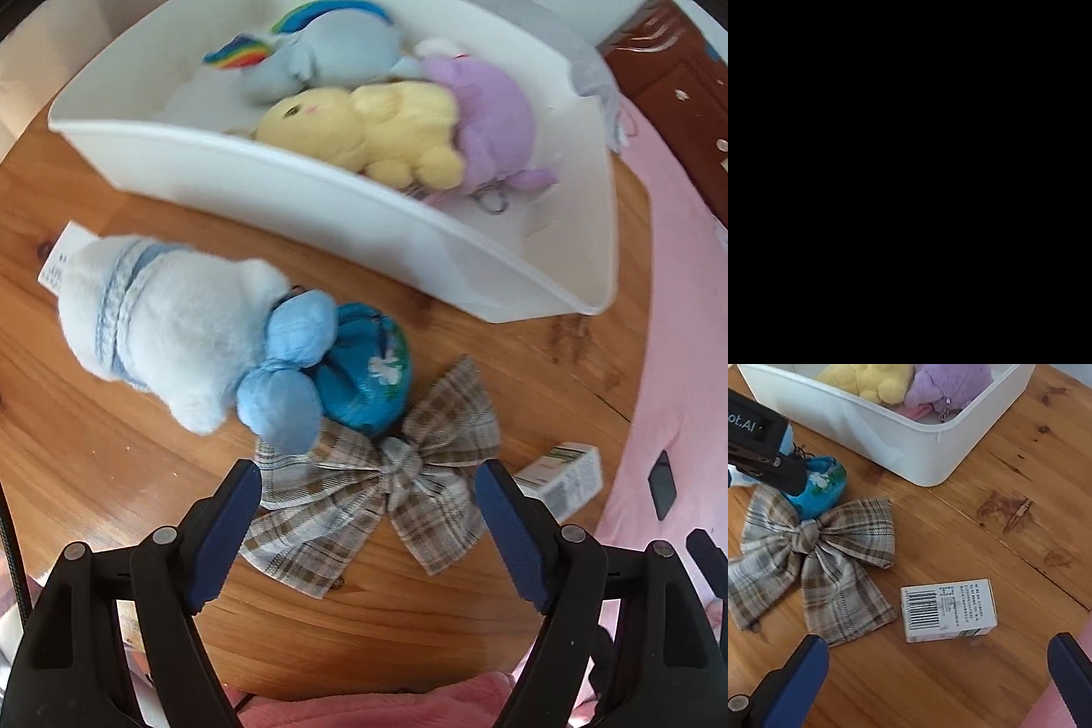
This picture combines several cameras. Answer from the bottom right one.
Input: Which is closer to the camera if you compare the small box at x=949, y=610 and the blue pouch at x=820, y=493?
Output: The small box.
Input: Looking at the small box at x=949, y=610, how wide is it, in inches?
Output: 1.4 inches.
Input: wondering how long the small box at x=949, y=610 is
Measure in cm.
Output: 5.8 centimetres.
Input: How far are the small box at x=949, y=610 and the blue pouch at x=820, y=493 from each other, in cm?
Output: 13.7 centimetres.
